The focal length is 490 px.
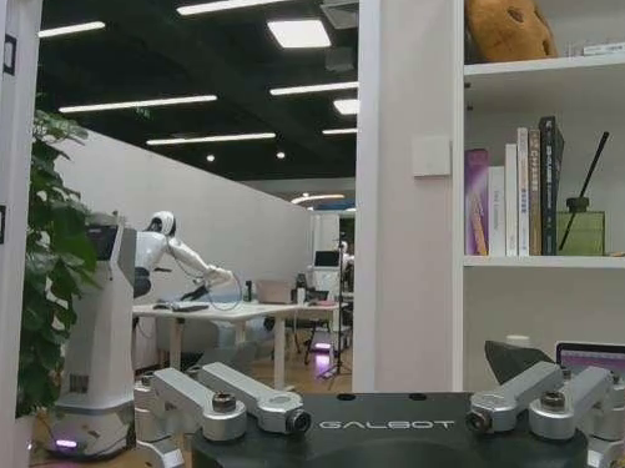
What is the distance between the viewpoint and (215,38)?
5710 mm

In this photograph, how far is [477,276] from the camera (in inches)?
41.58

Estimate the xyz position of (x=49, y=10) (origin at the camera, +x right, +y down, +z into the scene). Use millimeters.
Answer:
(-2678, -2281, 5181)

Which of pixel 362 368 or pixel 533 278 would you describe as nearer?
pixel 533 278

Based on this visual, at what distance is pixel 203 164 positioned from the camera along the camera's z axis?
7.298 meters

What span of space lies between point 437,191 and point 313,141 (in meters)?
5.857

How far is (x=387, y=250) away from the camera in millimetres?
1139

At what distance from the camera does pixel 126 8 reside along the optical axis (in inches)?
185.57

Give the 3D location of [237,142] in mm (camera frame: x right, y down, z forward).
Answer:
(-1085, -1330, 7271)

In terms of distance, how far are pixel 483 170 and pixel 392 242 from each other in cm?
30.6

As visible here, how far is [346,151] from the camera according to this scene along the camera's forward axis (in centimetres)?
663.2

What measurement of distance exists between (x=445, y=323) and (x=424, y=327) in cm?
4.8

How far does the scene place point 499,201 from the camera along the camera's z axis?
885 millimetres

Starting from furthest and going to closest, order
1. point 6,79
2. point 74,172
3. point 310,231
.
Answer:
point 310,231 > point 74,172 > point 6,79

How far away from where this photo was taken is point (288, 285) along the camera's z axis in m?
4.897

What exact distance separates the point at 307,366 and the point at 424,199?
4223 mm

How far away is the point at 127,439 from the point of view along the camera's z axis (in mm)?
2725

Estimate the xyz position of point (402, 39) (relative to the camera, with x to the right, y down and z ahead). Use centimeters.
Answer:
(21.5, -46.5, 116.1)

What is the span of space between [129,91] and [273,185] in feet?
8.055

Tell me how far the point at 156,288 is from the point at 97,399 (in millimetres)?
1869

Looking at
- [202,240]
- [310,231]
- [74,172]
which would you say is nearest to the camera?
[74,172]

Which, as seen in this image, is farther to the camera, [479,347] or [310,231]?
[310,231]
